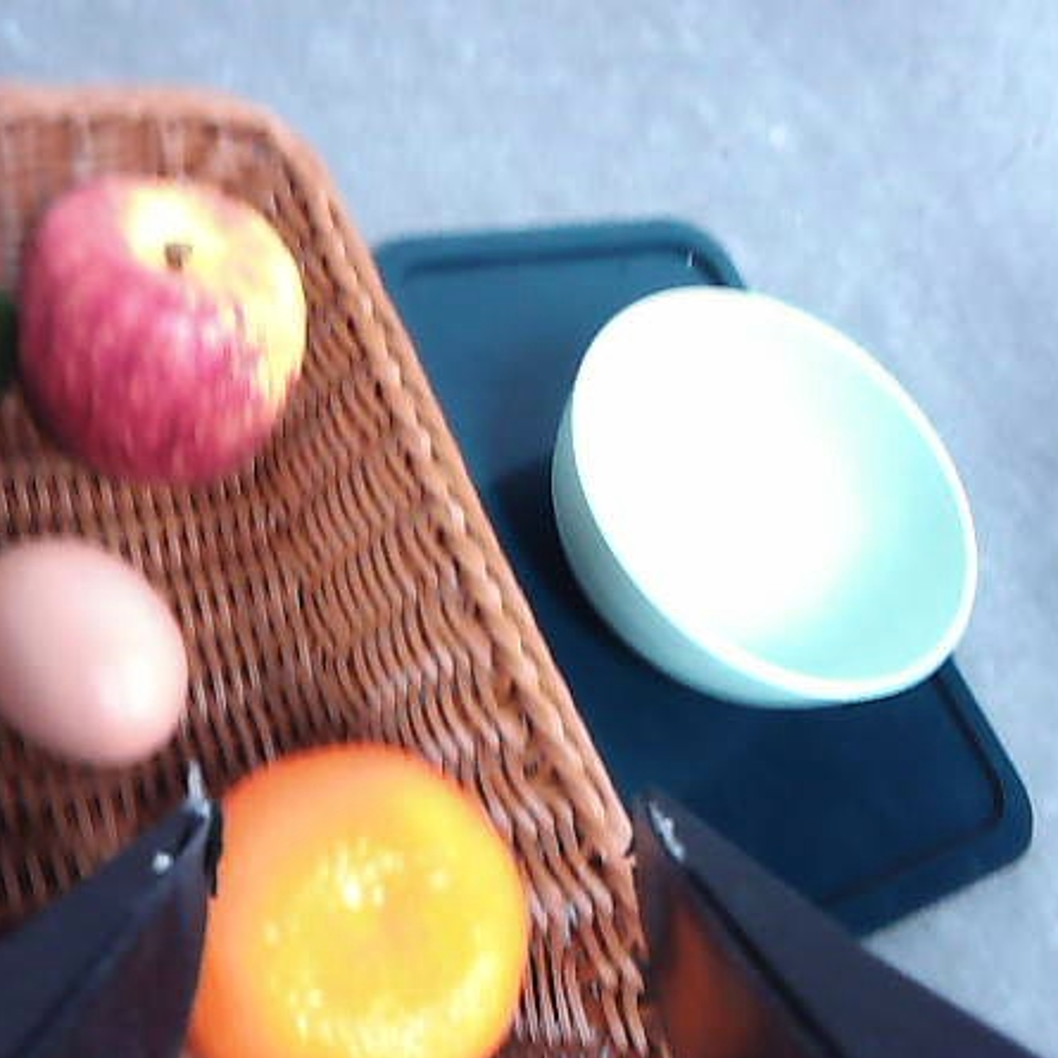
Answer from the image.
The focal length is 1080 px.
After swapping the positions of the apple and the orange at <360, 940> in an editor, which side of the orange at <360, 940> is the apple on, right or left?
a) left
b) right
b
Sweeping the orange at <360, 940> closer to the apple: fingers go on which side of the orange at <360, 940>, left or right, in the camera view?
a) left
b) right
b
Using top-left origin pixel coordinates, which of the egg at <74, 650> or the orange at <360, 940> has the maximum vertical coordinate?
a) the orange
b) the egg
a
Going by the picture, should the egg at <74, 650> be shifted left or right to make it more off-centre?
a) left
b) right
a
Which way must the camera pan, left or right, for the egg at <74, 650> to leave the frame without ever passing the middle?
a) right
b) left
a
